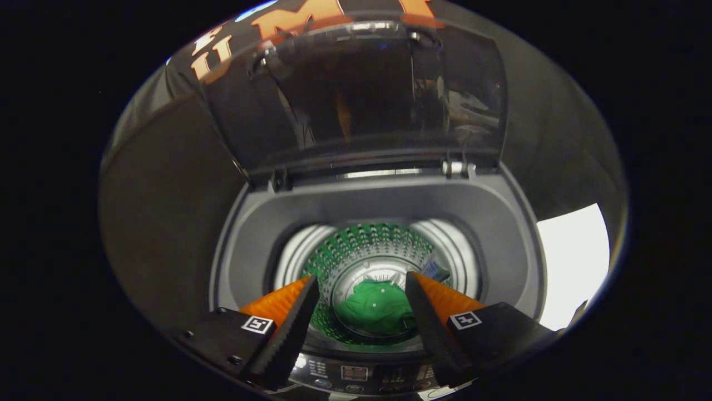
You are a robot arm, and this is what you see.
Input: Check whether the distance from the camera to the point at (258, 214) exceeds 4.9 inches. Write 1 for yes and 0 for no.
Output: 1
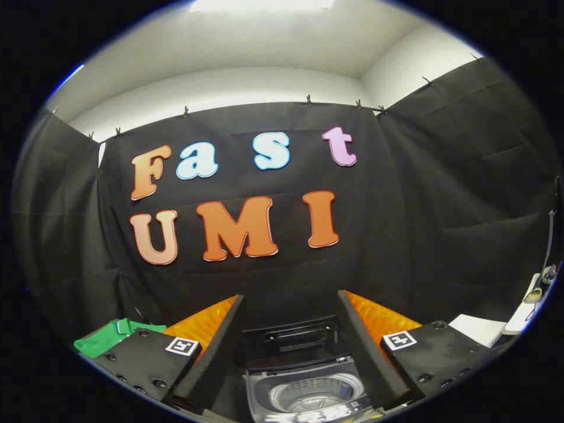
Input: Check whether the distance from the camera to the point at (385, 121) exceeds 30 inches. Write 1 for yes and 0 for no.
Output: 1
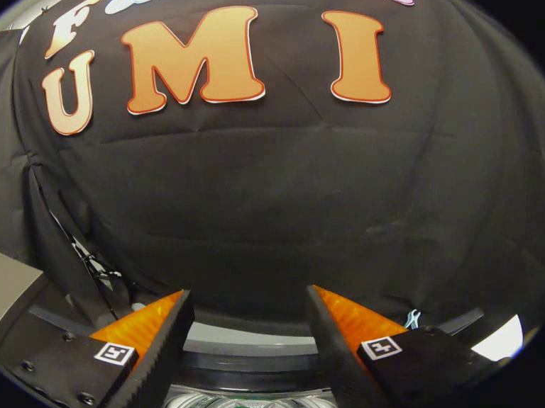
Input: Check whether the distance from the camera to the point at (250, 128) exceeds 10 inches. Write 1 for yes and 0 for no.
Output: 1
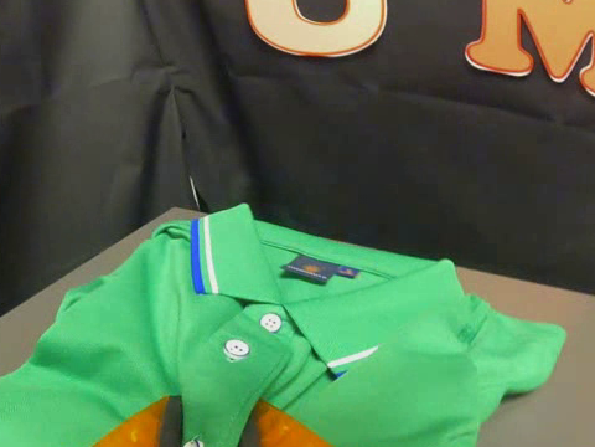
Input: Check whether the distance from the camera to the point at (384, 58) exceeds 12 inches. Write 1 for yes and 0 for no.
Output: 1
